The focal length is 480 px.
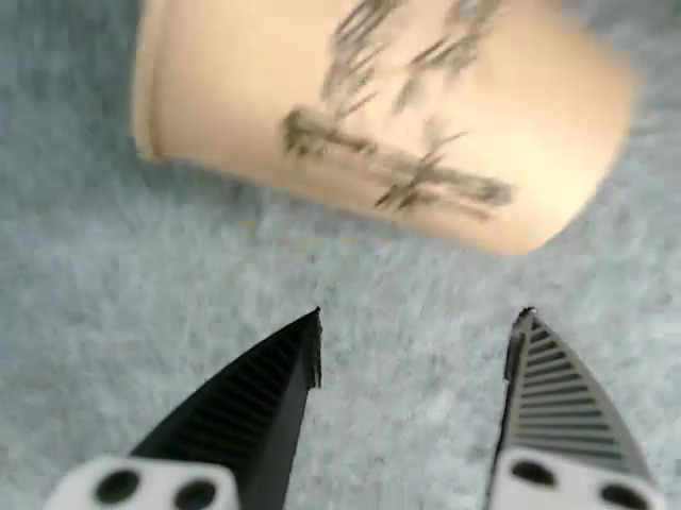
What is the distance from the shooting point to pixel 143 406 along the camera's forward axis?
173 millimetres

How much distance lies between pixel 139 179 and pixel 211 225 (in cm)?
2.5

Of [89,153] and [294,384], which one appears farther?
[89,153]

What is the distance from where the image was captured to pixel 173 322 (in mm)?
161

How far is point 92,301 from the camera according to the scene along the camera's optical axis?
0.525 ft

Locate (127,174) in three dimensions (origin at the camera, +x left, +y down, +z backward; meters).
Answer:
(0.064, -0.024, -0.145)

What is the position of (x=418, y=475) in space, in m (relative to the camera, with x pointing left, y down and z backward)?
(-0.029, 0.081, -0.176)

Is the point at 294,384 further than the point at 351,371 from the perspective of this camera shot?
No

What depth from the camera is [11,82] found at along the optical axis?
138 millimetres

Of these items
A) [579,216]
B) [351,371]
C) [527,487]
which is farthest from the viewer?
[351,371]

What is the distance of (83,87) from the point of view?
0.450ft

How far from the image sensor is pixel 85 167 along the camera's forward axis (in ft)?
0.48

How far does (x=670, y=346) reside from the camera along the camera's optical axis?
0.15 meters

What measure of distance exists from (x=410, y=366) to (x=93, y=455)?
0.408ft

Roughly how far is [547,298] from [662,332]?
39 millimetres

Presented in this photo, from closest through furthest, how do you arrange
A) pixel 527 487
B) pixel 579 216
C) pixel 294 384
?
pixel 527 487 → pixel 294 384 → pixel 579 216

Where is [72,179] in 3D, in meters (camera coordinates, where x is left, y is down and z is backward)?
(0.081, -0.023, -0.146)

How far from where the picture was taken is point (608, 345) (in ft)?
0.51

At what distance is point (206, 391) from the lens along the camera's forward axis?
0.10 m

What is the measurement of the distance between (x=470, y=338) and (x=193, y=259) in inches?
3.68

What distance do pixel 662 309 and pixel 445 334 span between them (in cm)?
6.8

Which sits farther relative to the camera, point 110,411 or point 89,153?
point 110,411

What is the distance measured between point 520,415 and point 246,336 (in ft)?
0.33
